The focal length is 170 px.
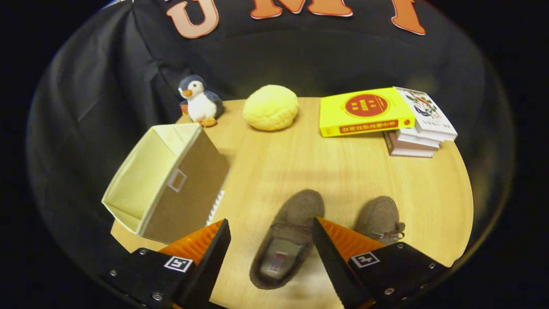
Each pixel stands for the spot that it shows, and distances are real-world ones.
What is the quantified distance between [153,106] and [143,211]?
815mm

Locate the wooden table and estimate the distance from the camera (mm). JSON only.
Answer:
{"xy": [295, 168], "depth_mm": 413}

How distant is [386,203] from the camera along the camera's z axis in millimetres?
240

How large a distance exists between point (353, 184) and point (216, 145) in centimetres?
42.7

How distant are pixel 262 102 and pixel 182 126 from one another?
0.750ft

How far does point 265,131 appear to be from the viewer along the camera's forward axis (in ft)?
1.749

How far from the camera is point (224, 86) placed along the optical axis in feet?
2.614

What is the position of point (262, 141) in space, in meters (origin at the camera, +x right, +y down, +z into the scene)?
(-0.034, -0.044, 0.502)

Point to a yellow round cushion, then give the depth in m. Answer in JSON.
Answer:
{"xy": [271, 107], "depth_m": 0.448}

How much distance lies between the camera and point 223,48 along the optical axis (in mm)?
588

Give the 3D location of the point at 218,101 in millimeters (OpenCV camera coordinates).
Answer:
(-212, -234, 590)

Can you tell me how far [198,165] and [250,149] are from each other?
193mm

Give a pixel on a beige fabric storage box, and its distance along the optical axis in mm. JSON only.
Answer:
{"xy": [167, 185], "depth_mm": 237}

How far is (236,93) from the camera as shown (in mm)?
803

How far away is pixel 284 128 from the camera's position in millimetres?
521

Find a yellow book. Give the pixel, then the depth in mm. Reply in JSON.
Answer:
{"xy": [365, 110], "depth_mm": 406}

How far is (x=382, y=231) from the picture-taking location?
0.667ft

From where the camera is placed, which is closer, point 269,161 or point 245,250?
point 245,250

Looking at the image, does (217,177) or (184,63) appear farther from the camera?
(184,63)

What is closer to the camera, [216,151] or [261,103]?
[216,151]

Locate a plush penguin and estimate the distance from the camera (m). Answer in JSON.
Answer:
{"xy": [198, 100], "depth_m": 0.545}

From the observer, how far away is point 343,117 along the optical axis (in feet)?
1.408
